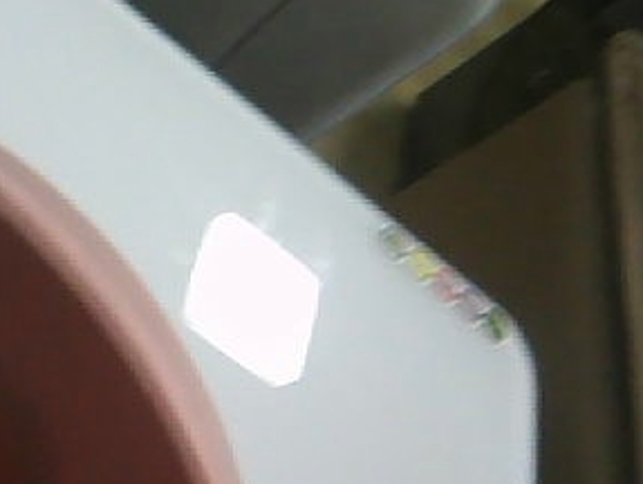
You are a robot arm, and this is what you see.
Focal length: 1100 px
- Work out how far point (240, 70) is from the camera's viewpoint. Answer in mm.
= 1159
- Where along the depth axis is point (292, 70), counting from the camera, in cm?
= 113.4
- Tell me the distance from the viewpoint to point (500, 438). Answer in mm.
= 789
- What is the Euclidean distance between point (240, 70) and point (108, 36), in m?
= 0.502
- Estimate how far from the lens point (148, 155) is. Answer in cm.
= 64.2
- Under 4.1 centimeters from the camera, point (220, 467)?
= nope
